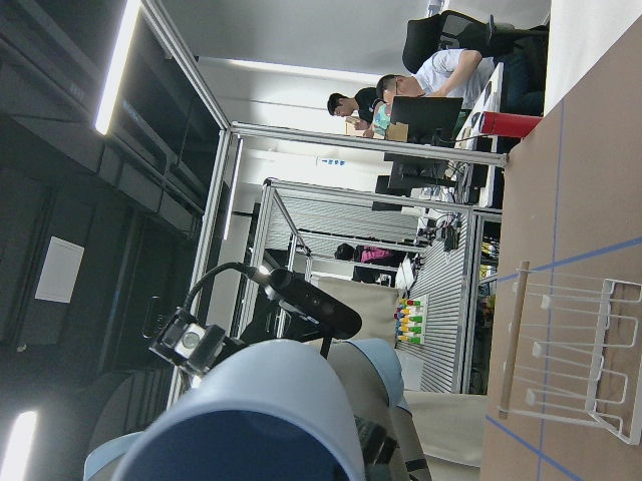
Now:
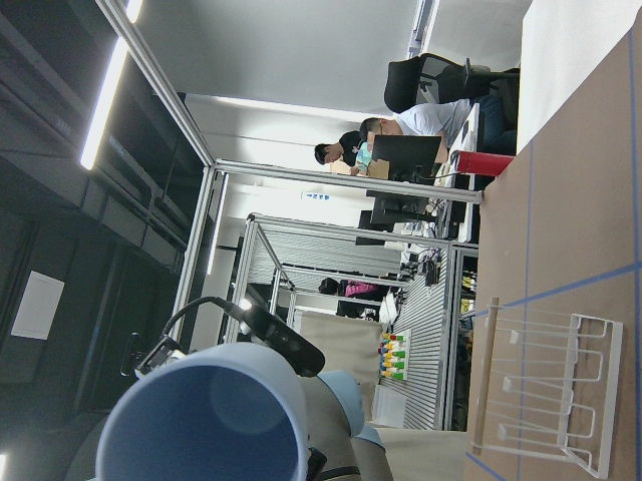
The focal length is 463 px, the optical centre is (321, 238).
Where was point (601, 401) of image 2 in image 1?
[634, 367]
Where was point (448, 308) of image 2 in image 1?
[468, 273]
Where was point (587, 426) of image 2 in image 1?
[618, 392]
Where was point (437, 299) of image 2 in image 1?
[456, 264]
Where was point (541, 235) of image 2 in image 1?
[571, 198]
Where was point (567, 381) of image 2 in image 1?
[597, 346]
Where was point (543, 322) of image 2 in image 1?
[571, 287]
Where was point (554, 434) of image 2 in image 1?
[582, 399]
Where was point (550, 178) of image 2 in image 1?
[583, 138]
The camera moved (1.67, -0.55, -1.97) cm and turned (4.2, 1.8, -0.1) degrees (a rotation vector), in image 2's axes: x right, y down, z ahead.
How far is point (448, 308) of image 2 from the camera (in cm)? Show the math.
Same point in image 1: (468, 273)
Lens distortion: small
Without the rotation = (468, 273) rotated by (-4.2, -1.8, 0.1) degrees = (453, 307)
Parallax in x = 453 - 448 = 5 px, too small to triangulate
Depth ~ 202.3 cm
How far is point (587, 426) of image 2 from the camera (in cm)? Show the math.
Same point in image 1: (618, 392)
Lens distortion: small
Without the rotation = (618, 392) rotated by (-4.2, -1.8, 0.1) degrees = (605, 428)
Parallax in x = 605 - 587 = 18 px
Pixels from centre = 605 - 321 = 284 px
Depth = (focal length * move right - pixels from centre * move ahead) / parallax = (463 * 1.67 - 284 * (-1.97)) / 18 = (773.21 - (-559.48)) / 18 = 1332.69 / 18 = 74.0 cm
